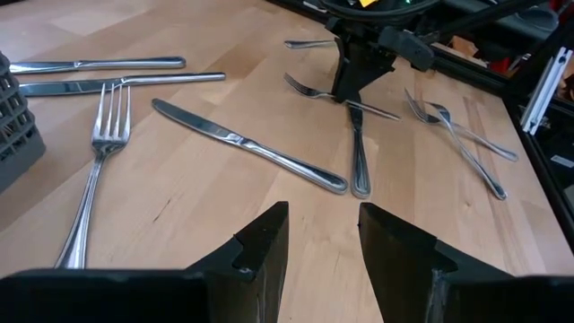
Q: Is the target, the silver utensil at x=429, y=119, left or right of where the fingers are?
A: right
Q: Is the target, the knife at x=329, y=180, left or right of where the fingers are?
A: right
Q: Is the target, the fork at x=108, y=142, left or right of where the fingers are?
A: left
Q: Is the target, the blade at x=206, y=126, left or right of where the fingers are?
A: left
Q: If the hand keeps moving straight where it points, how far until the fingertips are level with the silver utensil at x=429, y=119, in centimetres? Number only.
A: 32.5
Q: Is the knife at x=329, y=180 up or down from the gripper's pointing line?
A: down
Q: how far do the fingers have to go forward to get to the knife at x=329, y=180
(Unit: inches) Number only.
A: 6.5
